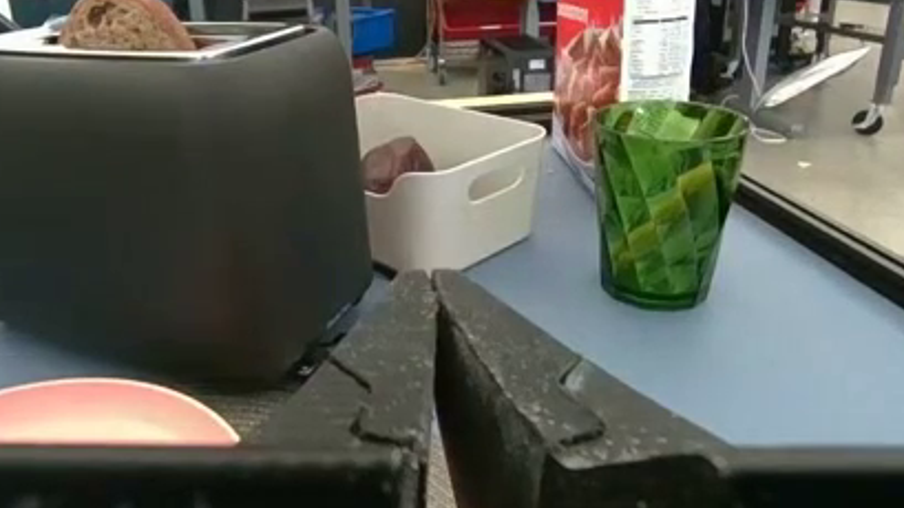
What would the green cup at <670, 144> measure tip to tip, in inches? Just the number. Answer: 5.1
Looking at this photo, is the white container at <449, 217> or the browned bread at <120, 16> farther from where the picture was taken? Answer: white container
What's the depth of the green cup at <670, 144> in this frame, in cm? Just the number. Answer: 38.8
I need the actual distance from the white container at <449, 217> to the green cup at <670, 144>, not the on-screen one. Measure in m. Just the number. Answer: 0.140
